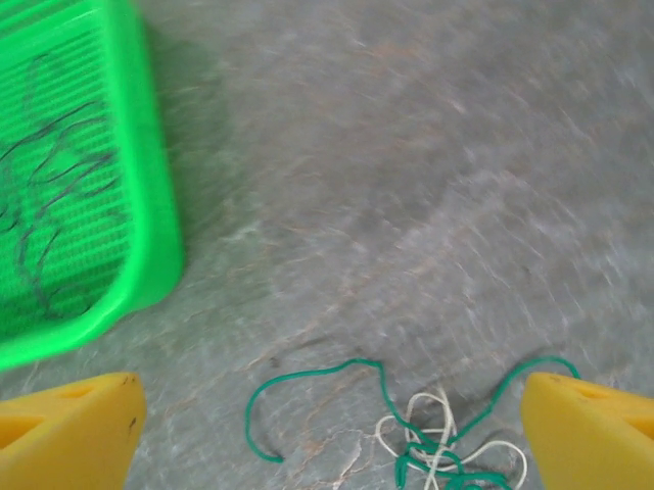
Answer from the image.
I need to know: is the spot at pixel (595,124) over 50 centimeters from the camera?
no
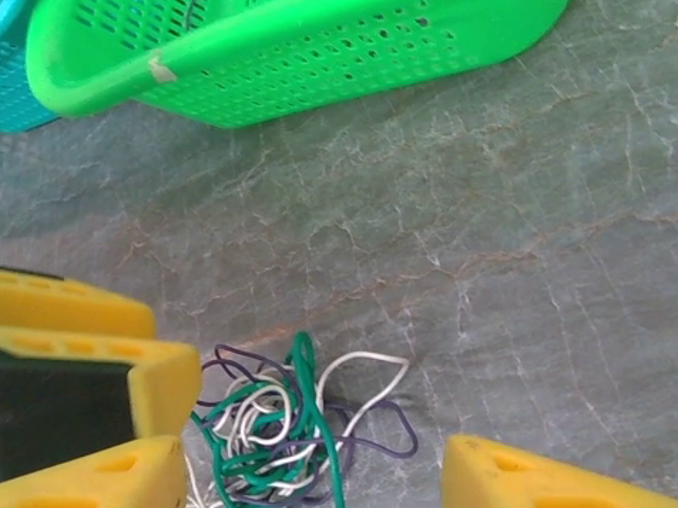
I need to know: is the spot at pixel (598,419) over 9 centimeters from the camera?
yes
